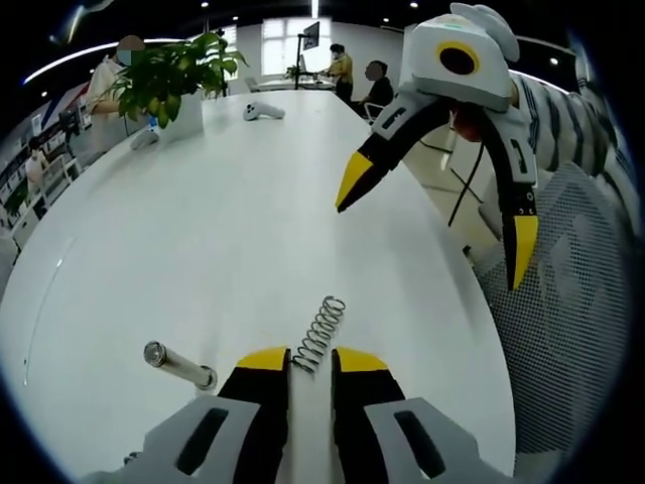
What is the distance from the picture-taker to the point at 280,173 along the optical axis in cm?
27.8

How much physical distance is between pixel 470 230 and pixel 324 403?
198.4cm

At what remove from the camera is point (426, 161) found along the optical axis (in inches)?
95.43

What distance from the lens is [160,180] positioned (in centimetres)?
28.1

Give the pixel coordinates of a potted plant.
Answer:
[176, 76]

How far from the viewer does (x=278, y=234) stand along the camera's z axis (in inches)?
7.76

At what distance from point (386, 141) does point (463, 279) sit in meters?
0.143

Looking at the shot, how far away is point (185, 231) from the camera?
0.197m

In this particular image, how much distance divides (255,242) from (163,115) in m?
0.477

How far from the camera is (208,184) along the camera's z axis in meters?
0.262

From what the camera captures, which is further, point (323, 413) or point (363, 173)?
point (363, 173)

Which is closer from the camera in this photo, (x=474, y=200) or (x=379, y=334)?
(x=379, y=334)

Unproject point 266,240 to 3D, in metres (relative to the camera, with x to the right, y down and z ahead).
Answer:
(-0.046, -0.010, 0.191)

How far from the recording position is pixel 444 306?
0.490ft

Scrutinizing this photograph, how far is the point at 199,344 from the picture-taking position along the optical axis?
0.399 ft

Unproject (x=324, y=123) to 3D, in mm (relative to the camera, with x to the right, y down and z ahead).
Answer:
(18, -333, 487)

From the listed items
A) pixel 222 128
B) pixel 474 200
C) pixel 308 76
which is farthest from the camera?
pixel 308 76

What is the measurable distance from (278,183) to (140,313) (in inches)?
8.55
